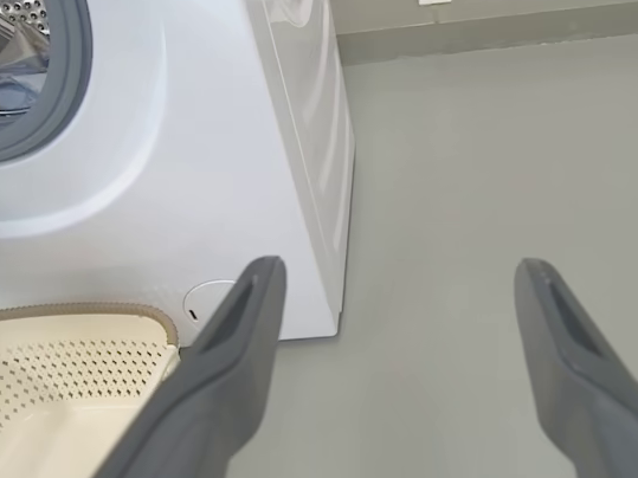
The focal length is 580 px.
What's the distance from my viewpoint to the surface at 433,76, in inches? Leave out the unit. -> 47.6
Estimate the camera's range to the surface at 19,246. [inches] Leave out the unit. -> 25.0
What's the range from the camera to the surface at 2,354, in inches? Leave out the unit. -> 27.4
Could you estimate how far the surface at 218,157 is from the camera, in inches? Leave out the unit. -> 21.2
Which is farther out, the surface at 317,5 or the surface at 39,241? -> surface at 317,5
